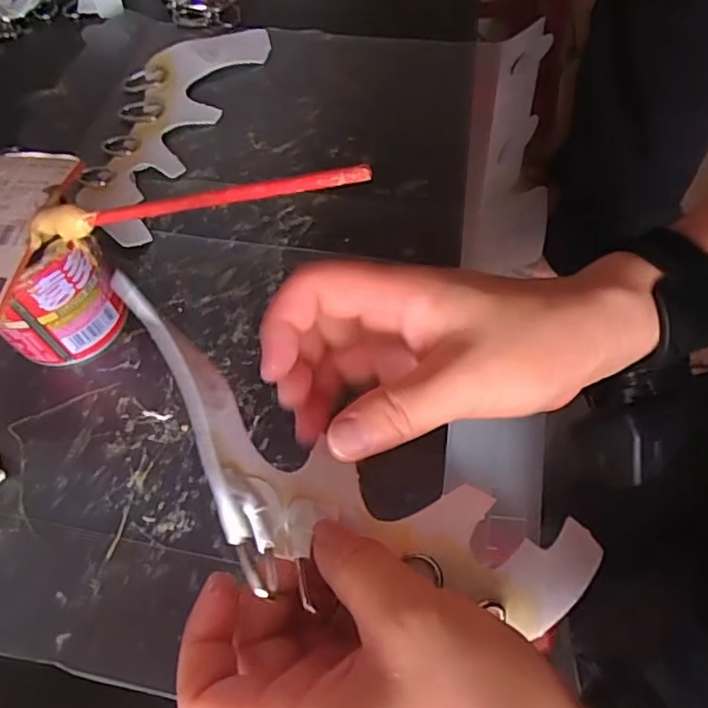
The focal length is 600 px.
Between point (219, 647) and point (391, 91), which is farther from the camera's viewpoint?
point (391, 91)

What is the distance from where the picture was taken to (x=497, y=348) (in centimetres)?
19.8

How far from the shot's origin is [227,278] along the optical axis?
13.31 inches

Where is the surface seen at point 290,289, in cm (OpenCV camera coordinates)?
(-2.3, -2.4, 21.8)

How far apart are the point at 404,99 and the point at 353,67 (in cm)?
4.9

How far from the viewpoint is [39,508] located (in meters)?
0.280

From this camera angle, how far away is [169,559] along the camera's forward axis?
0.263 meters

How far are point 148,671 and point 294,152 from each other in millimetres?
299

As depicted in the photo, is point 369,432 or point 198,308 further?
point 198,308

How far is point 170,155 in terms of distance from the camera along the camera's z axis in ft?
1.277

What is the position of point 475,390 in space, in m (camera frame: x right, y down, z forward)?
(0.040, 0.012, 0.198)

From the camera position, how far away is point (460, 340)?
200 mm

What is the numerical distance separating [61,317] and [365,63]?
10.93 inches

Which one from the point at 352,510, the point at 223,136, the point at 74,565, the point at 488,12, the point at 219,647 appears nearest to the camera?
the point at 219,647

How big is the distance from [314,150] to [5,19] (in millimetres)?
311

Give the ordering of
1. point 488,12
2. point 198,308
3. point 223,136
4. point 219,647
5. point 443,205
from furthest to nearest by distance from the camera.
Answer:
point 488,12, point 223,136, point 443,205, point 198,308, point 219,647

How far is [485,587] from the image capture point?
21.4cm

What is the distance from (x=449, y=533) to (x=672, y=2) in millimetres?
815

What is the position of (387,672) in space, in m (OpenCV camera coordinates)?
(0.009, 0.083, 0.155)

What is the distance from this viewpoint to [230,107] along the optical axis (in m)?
0.418

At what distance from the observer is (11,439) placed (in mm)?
298

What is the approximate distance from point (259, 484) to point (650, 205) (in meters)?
0.997

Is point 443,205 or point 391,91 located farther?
point 391,91
